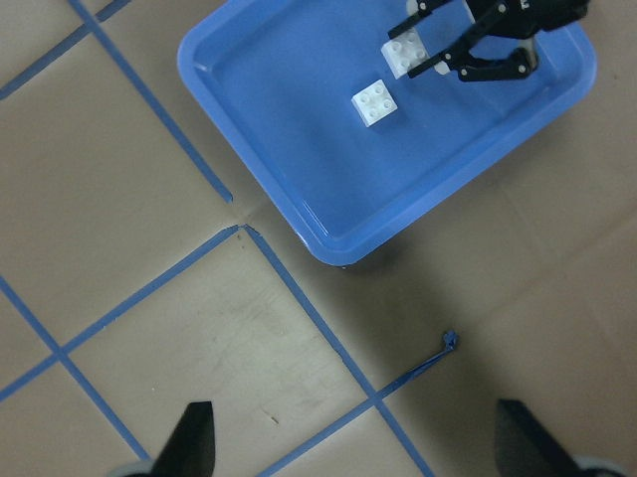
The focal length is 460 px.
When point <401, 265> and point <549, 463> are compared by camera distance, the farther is point <401, 265>.
